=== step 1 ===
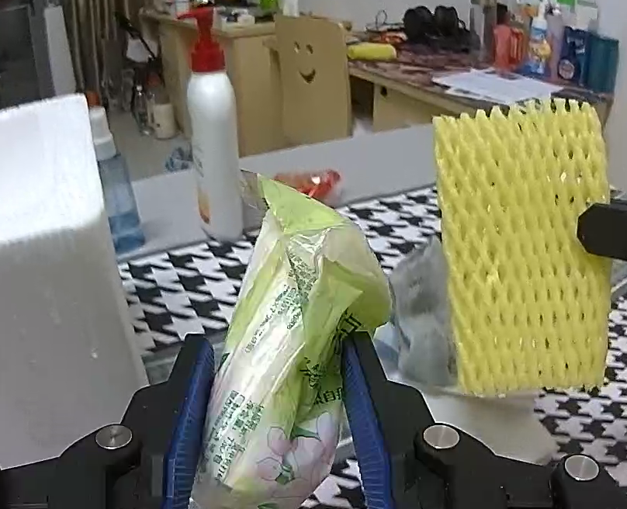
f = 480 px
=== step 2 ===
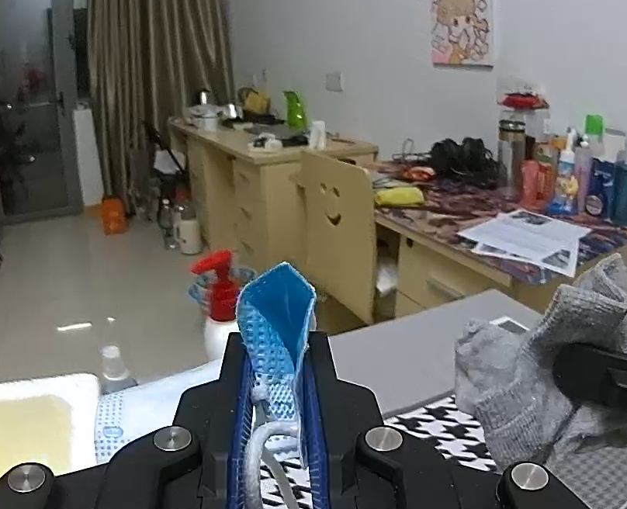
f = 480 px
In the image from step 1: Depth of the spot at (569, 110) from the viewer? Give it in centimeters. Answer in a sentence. The spot at (569, 110) has a depth from the camera of 16.8 centimeters.
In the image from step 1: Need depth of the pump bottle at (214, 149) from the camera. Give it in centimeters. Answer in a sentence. The range from the camera to the pump bottle at (214, 149) is 37.2 centimeters.
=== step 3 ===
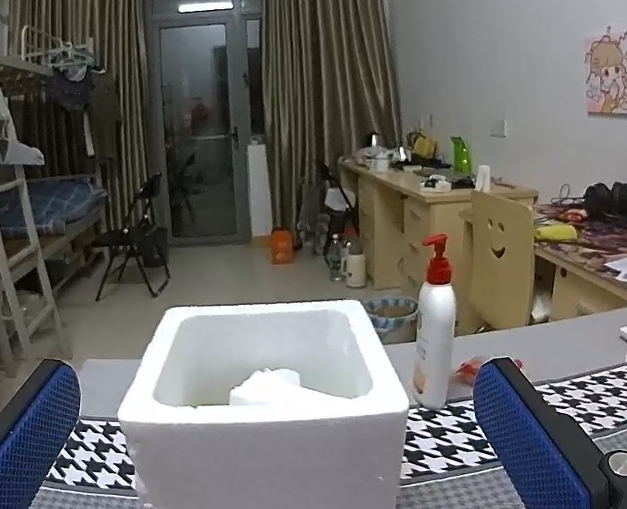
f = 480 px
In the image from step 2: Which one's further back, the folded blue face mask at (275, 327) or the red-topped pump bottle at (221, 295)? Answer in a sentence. For the folded blue face mask at (275, 327) versus the red-topped pump bottle at (221, 295), the deeper object is the red-topped pump bottle.
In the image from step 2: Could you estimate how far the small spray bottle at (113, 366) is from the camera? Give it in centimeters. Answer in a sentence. Looking through the camera, the small spray bottle at (113, 366) is about 35.1 centimeters away.
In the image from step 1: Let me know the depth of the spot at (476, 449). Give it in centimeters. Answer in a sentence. The scene depth at the spot at (476, 449) is 7.7 centimeters.
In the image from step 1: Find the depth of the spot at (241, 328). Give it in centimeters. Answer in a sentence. The camera's distance to the spot at (241, 328) comes out to 10.7 centimeters.
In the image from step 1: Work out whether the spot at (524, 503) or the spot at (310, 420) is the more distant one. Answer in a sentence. Checking the spot at (524, 503) against the spot at (310, 420), the farther from the camera turns out to be the spot at (310, 420).
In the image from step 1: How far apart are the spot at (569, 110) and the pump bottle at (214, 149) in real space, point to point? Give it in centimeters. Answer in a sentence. The distance of the spot at (569, 110) from the pump bottle at (214, 149) is about 27.6 centimeters.
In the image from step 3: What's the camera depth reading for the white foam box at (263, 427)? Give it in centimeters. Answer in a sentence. The z-distance from the camera to the white foam box at (263, 427) is 25.4 centimeters.
